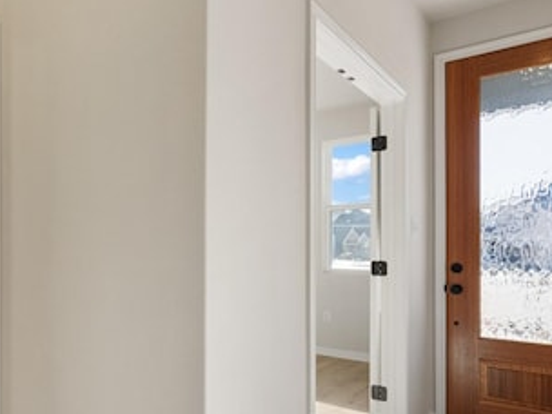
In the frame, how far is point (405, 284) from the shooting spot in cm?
303

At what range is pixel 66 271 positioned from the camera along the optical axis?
1.61 meters

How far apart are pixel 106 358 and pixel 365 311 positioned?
4.16 meters

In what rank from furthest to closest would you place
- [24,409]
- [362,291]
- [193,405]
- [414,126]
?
1. [362,291]
2. [414,126]
3. [24,409]
4. [193,405]

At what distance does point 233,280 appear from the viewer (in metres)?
1.44

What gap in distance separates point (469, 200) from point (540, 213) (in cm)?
38

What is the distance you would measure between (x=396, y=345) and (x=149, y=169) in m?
2.08

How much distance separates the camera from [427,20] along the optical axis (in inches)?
145

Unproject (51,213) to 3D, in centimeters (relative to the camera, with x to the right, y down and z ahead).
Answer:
(-83, 2, 167)

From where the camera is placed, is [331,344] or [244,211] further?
[331,344]

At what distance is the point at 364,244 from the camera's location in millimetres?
5576

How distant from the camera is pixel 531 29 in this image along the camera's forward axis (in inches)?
136

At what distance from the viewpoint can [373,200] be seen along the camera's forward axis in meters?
3.19

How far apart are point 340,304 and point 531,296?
247 centimetres

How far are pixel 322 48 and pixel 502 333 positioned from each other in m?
2.15

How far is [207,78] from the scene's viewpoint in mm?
1371

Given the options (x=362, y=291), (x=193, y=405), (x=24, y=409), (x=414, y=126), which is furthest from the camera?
(x=362, y=291)

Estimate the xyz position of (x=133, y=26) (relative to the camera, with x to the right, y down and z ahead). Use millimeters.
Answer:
(-457, -565, 1525)

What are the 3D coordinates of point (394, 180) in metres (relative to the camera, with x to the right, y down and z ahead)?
(0.67, -0.14, 3.12)

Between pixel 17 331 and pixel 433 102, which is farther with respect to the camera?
pixel 433 102

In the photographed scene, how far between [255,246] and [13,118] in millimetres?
1137

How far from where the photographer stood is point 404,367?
296 cm

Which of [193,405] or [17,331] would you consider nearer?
[193,405]
